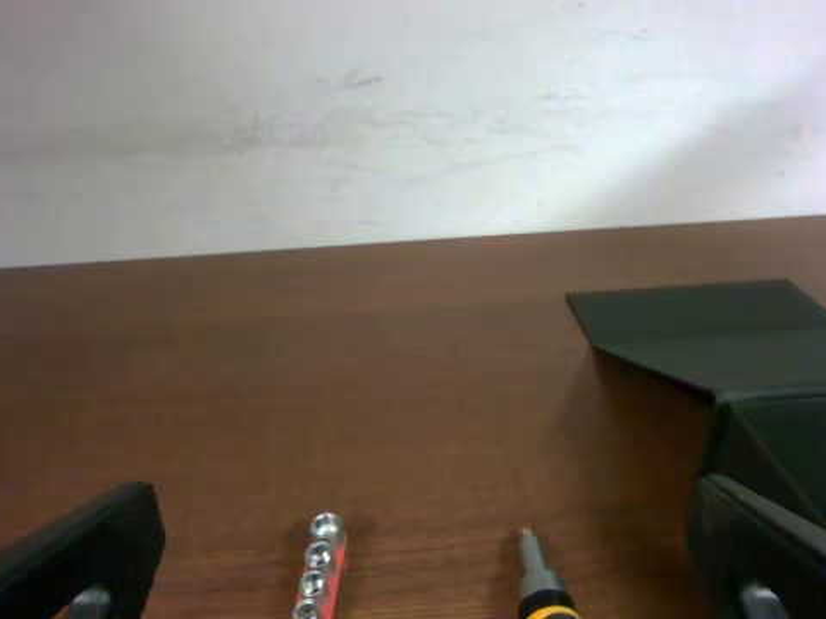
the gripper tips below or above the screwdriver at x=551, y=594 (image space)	above
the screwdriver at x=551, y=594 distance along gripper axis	88 millimeters
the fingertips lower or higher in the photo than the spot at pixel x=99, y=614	higher
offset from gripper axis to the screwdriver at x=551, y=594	right: 52 millimeters, down: 139 millimeters
